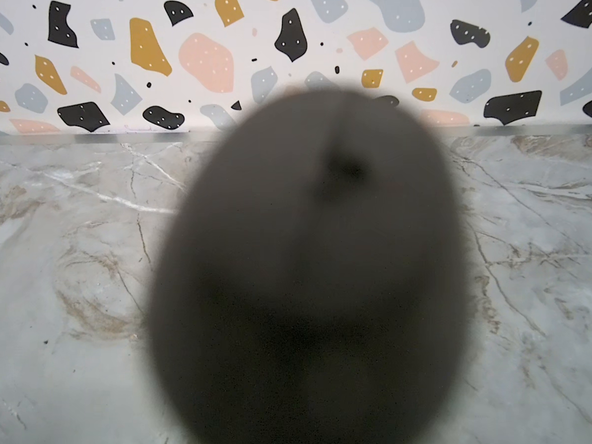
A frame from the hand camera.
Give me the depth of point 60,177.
34.5 centimeters.
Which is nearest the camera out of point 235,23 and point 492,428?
Point 492,428.
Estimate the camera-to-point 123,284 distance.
26.4 centimeters.
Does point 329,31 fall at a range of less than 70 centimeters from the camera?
Yes.
